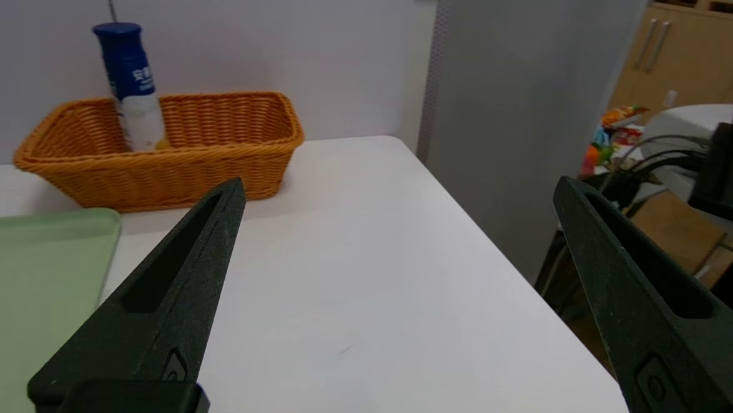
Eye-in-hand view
| distance from camera to the surface at x=704, y=132 | 0.74 m |
| distance from camera to the surface at x=551, y=117 | 0.82 m |
| distance from camera to the surface at x=323, y=149 | 0.64 m |
| distance from camera to the surface at x=587, y=77 | 0.79 m |
| distance from camera to the surface at x=148, y=352 | 0.06 m |
